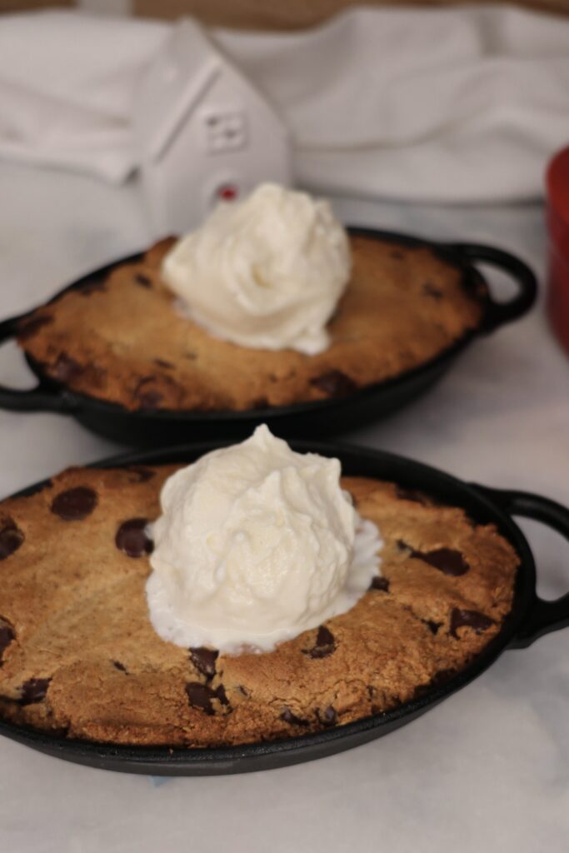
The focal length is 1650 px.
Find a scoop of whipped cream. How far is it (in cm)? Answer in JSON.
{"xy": [257, 547], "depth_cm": 48.7}
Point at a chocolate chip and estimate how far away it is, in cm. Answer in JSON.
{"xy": [445, 561], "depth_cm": 51.3}
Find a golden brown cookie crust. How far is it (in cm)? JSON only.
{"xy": [227, 376], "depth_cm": 59.5}
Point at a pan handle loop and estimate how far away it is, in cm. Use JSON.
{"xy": [513, 271], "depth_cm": 65.0}
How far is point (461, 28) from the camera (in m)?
0.791
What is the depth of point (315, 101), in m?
0.806
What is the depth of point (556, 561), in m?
0.567
